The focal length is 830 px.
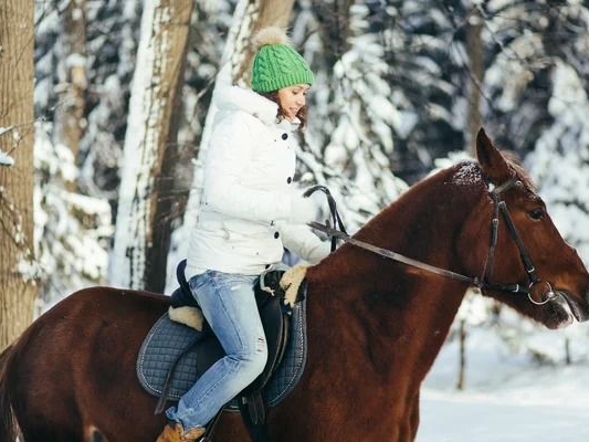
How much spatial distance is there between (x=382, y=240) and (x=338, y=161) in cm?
812

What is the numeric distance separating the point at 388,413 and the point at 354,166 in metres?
10.4

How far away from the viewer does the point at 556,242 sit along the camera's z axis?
416 centimetres

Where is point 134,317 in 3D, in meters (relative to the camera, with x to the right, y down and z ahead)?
(-0.91, 0.55, 4.69)

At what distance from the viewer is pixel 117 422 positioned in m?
4.48

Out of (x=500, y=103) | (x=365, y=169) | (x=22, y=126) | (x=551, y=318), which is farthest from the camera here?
(x=500, y=103)

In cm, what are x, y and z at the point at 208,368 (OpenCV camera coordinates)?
(-45, 77, 434)

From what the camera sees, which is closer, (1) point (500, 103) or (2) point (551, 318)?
(2) point (551, 318)

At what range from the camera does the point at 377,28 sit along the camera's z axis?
63.9ft

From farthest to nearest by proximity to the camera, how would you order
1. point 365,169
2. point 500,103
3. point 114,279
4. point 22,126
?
point 500,103 > point 365,169 > point 114,279 > point 22,126

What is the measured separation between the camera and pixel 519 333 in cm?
1715

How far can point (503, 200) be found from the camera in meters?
4.20

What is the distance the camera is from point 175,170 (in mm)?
9383

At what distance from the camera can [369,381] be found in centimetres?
412

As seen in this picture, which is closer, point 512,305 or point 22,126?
point 512,305

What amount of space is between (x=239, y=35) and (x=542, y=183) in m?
10.6

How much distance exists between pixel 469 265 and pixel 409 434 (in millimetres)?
910

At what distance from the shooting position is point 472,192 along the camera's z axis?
167 inches

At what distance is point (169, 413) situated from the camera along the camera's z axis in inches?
167

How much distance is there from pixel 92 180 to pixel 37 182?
604 centimetres

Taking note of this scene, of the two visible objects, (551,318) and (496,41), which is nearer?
(551,318)

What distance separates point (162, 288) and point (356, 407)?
4.90 metres

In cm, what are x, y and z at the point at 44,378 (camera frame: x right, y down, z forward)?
(-140, 88, 464)
